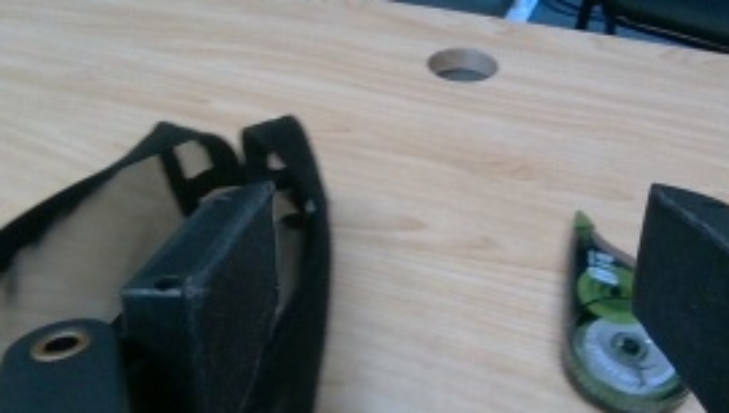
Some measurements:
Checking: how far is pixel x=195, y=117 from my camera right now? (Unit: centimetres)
Somewhere near 37.0 centimetres.
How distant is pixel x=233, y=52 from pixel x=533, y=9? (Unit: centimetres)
About 162.1 centimetres apart.
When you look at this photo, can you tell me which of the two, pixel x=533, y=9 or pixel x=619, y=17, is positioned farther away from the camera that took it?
Pixel x=533, y=9 is farther.
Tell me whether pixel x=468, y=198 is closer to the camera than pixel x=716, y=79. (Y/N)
Y
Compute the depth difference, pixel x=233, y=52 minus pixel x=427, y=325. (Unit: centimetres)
Estimated 18.8 centimetres.
